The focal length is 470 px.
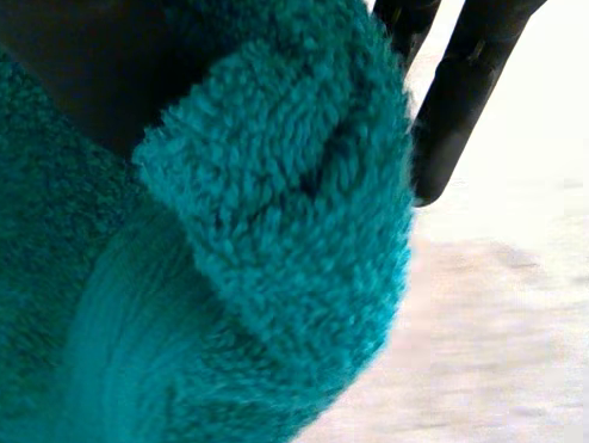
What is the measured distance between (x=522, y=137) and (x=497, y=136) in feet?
0.10

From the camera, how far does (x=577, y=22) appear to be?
63.2cm

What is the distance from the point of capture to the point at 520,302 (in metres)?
0.51

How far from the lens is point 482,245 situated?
1.735 ft

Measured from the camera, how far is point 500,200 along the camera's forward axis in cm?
54.7

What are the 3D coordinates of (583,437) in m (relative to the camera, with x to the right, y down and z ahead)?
(0.271, 0.202, 0.464)

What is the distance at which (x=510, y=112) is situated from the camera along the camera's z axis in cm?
58.6

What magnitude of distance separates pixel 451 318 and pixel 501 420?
0.337ft

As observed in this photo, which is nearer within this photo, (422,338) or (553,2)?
(422,338)

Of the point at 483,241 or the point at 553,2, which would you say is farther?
the point at 553,2

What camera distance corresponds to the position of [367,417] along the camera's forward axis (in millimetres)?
472

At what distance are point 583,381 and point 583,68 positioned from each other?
0.39 metres

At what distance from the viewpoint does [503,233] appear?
0.53 metres

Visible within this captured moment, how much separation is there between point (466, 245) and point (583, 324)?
0.14 metres

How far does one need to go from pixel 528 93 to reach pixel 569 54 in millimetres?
88

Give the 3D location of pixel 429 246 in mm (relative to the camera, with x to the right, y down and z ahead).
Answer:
(149, 27, 529)

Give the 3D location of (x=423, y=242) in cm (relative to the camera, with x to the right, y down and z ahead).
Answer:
(14.3, 2.3, 53.1)

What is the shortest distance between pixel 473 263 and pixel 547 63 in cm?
29.7

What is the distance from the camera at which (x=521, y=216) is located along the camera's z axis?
1.770 ft

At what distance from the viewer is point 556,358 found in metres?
0.49

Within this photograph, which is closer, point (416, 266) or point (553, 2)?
point (416, 266)
